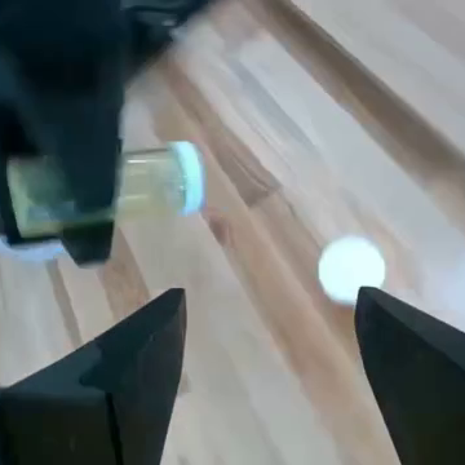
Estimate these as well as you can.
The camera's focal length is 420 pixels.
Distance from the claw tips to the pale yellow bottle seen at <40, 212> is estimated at 3 inches.
